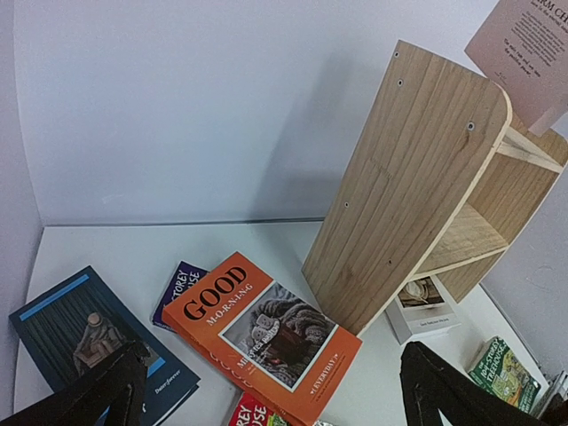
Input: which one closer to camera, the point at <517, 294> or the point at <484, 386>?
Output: point at <484, 386>
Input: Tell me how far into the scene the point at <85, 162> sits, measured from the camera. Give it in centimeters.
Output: 50
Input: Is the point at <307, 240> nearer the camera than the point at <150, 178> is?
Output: Nope
